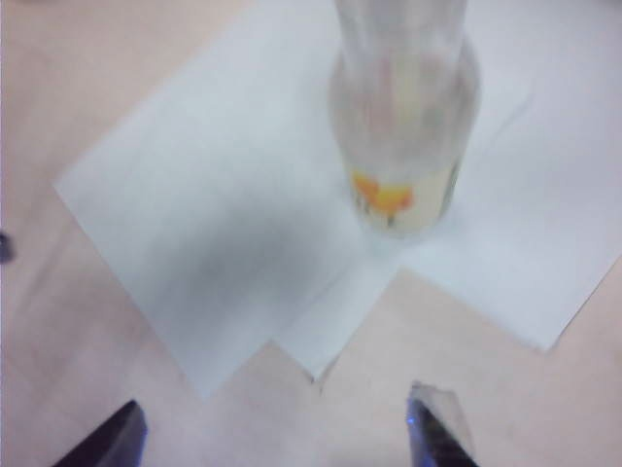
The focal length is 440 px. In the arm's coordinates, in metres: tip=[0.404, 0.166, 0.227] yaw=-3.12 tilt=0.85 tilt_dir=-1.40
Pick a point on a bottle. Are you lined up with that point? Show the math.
Bottle: pixel (404, 116)
Where the gripper would land, going straight down: (358, 378)
Gap right in the image ≈ 0.032 m
Gap up in the image ≈ 0.098 m
Image right, in the arm's axes = (cos(yaw), sin(yaw)) = (cos(-3.12), sin(-3.12)) = (-1.000, -0.022)
Image up, in the arm's axes = (-sin(yaw), cos(yaw)) = (0.022, -1.000)
Move = gap right * image right + gap up * image up = 0.032 * (-1.000, -0.022) + 0.098 * (0.022, -1.000) = (-0.030, -0.099) m
New position = tip + move = (0.404, 0.166) + (-0.030, -0.099) = (0.374, 0.067) m
Length of the move = sqrt((-0.030)^2 + (-0.099)^2) = 0.103 m
Lined up (within 0.02 m)? 0.103 >= 0.02, so no
